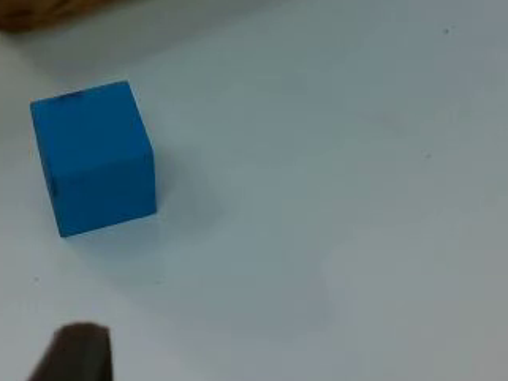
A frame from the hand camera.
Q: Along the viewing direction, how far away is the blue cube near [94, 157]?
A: 0.441 meters
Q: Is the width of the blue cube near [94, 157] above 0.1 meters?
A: no
